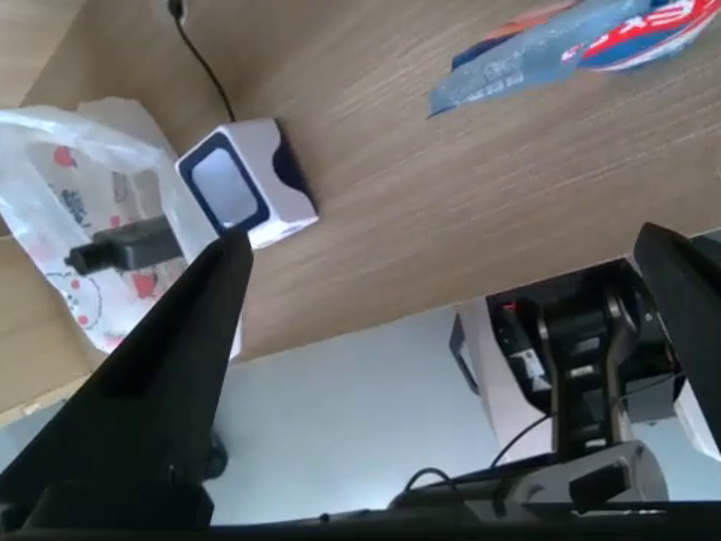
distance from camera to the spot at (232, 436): 2.169 m
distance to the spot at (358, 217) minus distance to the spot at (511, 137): 0.106 m
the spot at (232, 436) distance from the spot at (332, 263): 1.883 m
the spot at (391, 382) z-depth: 1.547 m
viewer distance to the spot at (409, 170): 0.427 m
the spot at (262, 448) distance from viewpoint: 2.060 m
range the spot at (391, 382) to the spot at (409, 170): 1.205 m
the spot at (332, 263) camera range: 0.511 m
